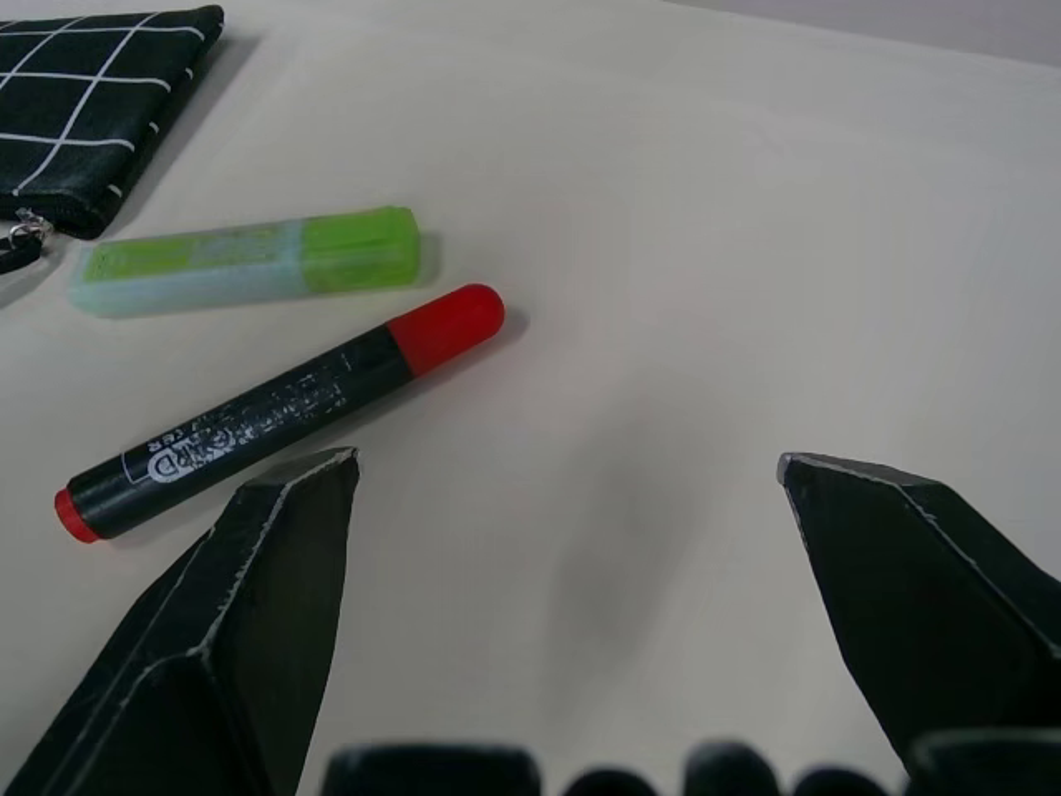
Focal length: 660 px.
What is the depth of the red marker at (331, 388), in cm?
17.6
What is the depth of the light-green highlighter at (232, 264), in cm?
21.8
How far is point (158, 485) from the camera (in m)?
0.172
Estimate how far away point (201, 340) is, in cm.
20.5
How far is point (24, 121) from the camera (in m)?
0.255
